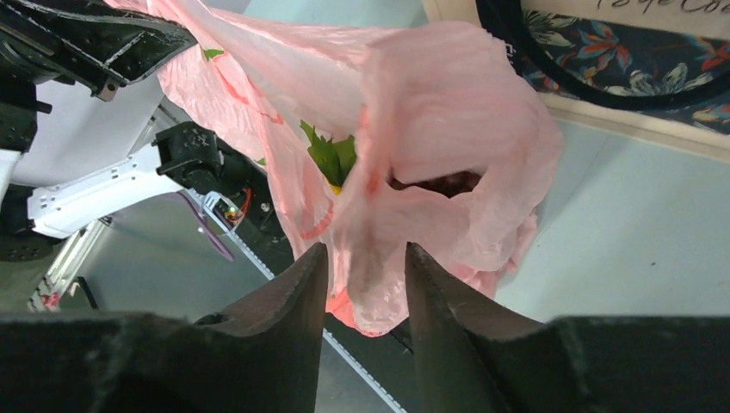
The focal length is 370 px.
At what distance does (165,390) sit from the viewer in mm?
37

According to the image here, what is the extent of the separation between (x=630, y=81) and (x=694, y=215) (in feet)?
0.514

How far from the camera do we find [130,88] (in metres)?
0.713

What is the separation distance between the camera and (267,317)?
76 mm

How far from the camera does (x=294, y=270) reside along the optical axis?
112mm

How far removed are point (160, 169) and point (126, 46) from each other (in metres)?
0.252

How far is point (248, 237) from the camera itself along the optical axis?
595 millimetres

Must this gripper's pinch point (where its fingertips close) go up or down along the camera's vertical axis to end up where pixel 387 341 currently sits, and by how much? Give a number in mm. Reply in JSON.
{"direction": "down", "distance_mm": 151}

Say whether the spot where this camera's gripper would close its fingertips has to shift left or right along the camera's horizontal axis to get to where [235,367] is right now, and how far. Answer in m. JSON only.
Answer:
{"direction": "left", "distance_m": 0.018}

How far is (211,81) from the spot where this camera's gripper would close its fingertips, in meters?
0.222

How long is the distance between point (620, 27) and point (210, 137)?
0.485m

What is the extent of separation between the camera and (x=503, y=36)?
344 mm

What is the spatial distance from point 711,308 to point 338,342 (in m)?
0.403

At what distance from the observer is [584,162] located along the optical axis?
42.0 centimetres

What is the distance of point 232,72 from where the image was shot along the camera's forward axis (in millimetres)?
271

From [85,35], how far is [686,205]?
548 millimetres

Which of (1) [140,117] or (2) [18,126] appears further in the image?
(1) [140,117]

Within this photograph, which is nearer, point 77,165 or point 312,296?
point 312,296

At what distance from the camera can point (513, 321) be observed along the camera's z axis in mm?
75

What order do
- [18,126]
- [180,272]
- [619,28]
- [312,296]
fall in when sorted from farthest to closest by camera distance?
[180,272]
[18,126]
[619,28]
[312,296]

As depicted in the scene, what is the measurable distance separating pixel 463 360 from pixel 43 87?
824 millimetres

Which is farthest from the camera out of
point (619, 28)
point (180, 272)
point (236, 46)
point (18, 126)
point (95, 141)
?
point (95, 141)

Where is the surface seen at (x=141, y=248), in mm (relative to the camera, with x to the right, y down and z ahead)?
(-436, 77, 707)

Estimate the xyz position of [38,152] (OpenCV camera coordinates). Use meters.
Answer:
(-0.604, -0.101, 0.671)

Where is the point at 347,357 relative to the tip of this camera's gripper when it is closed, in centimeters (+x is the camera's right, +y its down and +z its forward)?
(-2.7, 18.0, 33.7)

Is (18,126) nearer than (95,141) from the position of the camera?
Yes

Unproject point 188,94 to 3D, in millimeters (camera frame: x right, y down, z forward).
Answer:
(-148, -94, 304)
